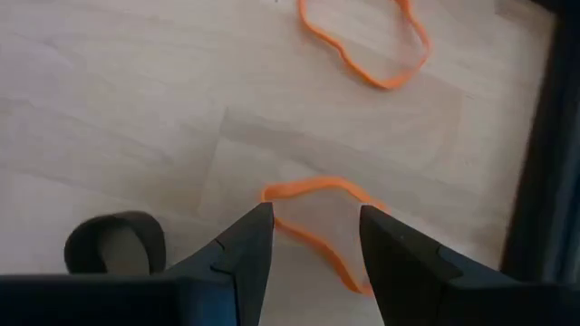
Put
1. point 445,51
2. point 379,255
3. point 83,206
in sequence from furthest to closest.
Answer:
point 445,51
point 83,206
point 379,255

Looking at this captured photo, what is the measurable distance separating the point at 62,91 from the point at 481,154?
0.19 meters

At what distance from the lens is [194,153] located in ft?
0.39

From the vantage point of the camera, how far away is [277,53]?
0.12 meters

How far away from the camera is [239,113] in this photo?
12.1 centimetres

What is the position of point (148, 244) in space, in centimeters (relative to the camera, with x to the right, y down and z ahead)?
(-4.9, 2.7, 9.9)

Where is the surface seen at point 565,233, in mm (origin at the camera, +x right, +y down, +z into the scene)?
(135, 34, 144)

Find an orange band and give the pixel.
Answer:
(316, 217)

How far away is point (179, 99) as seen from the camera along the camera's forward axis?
0.12 metres

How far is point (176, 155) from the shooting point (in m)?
0.12

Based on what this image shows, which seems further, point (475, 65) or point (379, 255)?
point (475, 65)

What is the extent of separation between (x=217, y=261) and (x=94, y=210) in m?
0.07

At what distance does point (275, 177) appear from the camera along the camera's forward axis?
12.4cm

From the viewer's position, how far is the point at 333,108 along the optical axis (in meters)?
0.13

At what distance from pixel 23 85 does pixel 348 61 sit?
0.13m

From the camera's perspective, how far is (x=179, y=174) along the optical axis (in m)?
0.12

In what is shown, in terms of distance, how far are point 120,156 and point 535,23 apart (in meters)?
0.22

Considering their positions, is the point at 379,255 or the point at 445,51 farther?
the point at 445,51
